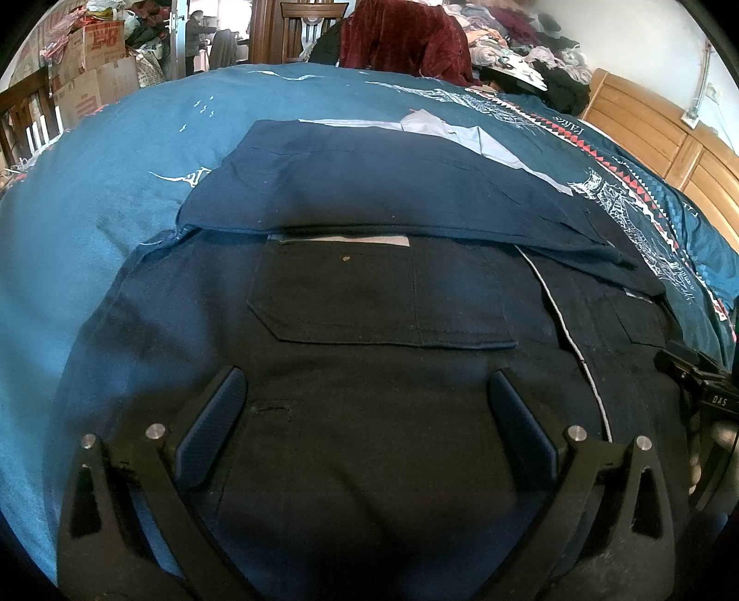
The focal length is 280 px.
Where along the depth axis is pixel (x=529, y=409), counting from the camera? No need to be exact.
8 centimetres

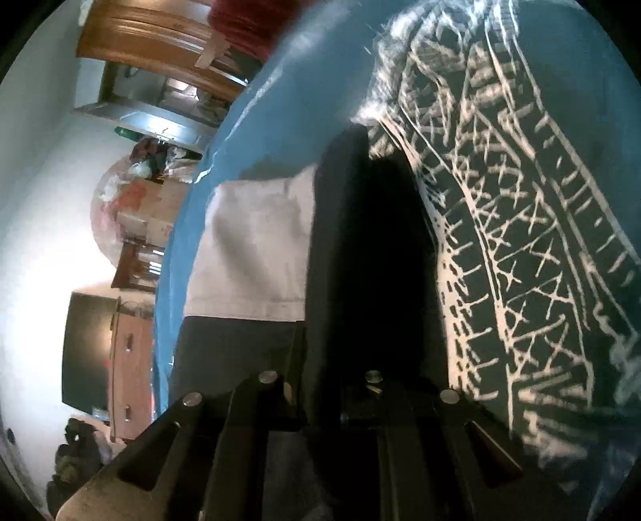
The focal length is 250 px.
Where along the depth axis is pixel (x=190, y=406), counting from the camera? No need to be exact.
6 centimetres

